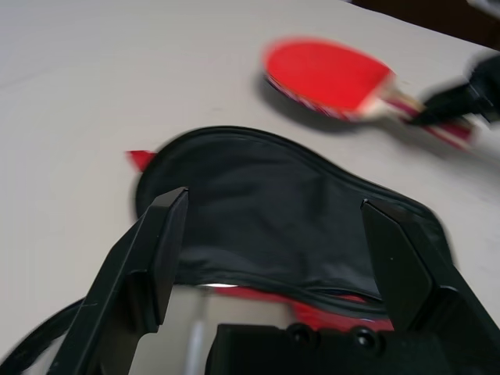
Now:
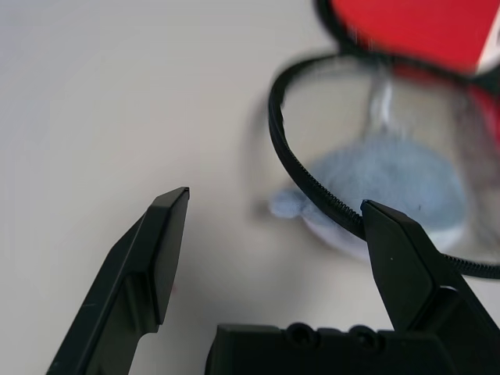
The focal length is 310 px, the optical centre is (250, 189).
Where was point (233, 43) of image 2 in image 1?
[45, 293]
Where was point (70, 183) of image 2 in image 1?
out of view
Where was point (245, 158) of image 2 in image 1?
out of view
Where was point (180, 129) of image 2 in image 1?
out of view
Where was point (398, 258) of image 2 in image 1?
on the gripper
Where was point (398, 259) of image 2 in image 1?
on the gripper
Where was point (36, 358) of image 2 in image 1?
out of view
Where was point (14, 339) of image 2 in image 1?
out of view
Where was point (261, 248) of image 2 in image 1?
out of view
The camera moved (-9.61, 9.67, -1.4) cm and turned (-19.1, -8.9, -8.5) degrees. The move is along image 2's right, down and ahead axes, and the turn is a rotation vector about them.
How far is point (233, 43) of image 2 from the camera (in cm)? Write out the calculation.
Same point in image 1: (45, 293)
Lens distortion: small
Without the rotation = (45, 293) rotated by (19.1, 8.9, 8.5) degrees = (110, 158)
Shift in x = 110 − 233 = -123 px
Pixels from centre = 110 − 250 = -140 px
Depth = (focal length × move right − pixels from centre × move ahead) / shift = (310 × (-9.61) − (-140) × (-1.4)) / (-123) = (-2979.1 − 196) / (-123) = -3175.1 / (-123) = 25.8 cm
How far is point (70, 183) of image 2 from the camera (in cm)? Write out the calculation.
Same point in image 1: out of view, so can't triangulate
Depth ≈ 21.1 cm
